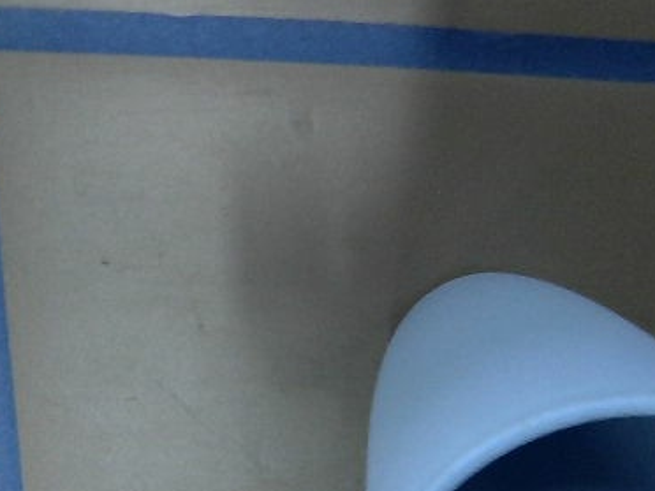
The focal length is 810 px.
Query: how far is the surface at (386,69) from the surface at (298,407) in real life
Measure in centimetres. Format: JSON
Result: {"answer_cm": 9.5}
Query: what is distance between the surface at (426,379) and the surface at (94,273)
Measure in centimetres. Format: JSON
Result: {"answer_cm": 10.3}
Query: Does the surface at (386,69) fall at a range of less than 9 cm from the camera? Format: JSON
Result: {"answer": false}
